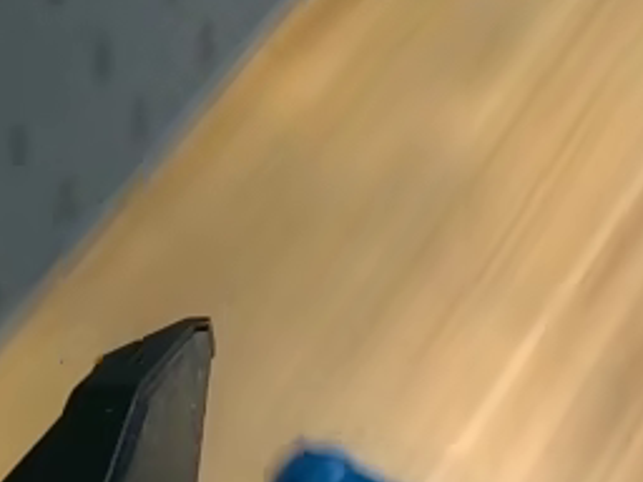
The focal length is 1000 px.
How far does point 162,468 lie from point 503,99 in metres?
0.172

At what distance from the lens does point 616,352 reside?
0.220 m

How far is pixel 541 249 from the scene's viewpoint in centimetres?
23.4

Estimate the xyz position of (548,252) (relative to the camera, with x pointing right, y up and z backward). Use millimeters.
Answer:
(54, -3, -233)

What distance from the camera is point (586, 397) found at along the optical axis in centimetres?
21.6

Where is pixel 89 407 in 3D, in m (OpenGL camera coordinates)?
(-0.023, -0.017, -0.102)

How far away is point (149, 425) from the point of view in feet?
0.334

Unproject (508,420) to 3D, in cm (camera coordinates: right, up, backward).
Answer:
(4.2, -4.0, -21.7)

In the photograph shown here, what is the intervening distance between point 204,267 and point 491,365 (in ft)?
0.241

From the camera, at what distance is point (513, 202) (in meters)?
0.240

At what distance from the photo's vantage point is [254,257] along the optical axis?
9.68 inches

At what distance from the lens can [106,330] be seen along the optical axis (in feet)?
0.799

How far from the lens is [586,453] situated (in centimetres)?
21.1

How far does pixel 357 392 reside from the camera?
0.226 metres

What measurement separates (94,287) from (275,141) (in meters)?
0.057
